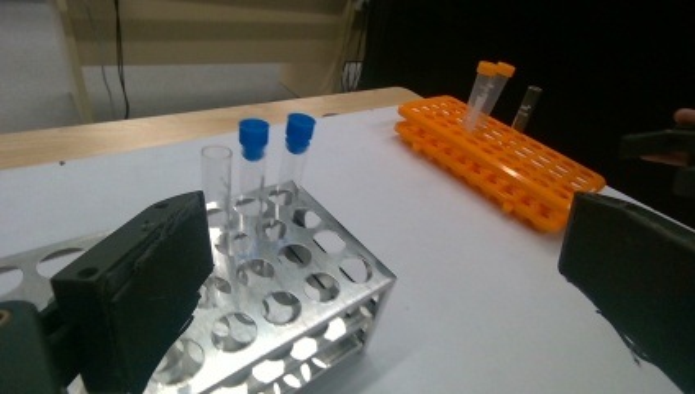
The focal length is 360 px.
Input: Could you figure out which of pixel x=499, y=123 and pixel x=71, y=161 is farther away?
(A) pixel x=71, y=161
(B) pixel x=499, y=123
Output: (B)
Input: From the camera, how far is pixel x=100, y=22?
(A) 121.7 cm
(B) 65.3 cm
Output: (A)
Input: Please tell me the depth of pixel x=238, y=297 as seen from the camera.
(A) 7.6 cm
(B) 3.6 cm
(C) 16.2 cm
Output: (C)
Input: Of pixel x=472, y=164 and pixel x=202, y=375, is the latter farther from the camera?
(A) No
(B) Yes
Output: (A)
Input: Give me the range from the camera to pixel x=330, y=102.
(A) 42.1 cm
(B) 86.2 cm
(C) 60.2 cm
Output: (C)
Input: Work out how far pixel x=71, y=161 is from pixel x=100, y=22.
(A) 76.2 cm
(B) 121.8 cm
Output: (B)
Input: what's the real distance pixel x=238, y=297 to pixel x=202, y=375
(A) 3.6 cm
(B) 1.7 cm
(C) 7.7 cm
Output: (A)
